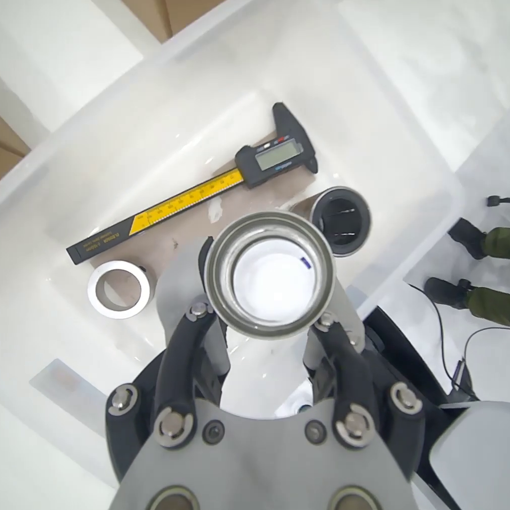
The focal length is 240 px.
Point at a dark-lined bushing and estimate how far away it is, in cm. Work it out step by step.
Location: (340, 228)
Edges: (317, 194), (365, 242)
Size in pixels = √((365 − 317)² + (242 − 194)²) = 68 px
True size ≈ 5.1 cm
Depth = focal length × true size ÷ size in pixels = 240 × 5.1 ÷ 68 = 18.0 cm
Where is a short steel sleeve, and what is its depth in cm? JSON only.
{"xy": [214, 281], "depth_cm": 9.3}
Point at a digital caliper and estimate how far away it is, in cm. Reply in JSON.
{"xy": [196, 190], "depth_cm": 21.1}
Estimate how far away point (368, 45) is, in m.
0.245
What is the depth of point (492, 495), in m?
0.252
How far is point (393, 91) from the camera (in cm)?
14.8
